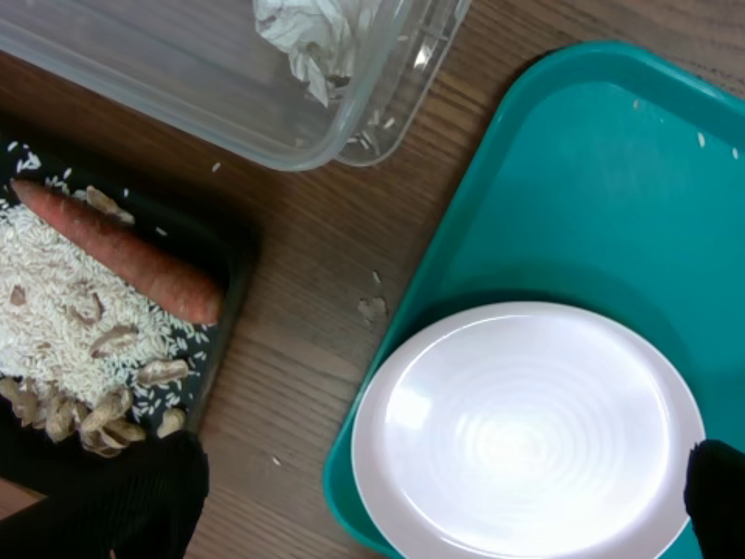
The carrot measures 2 cm across.
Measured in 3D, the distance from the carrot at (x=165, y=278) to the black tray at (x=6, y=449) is 17 cm.
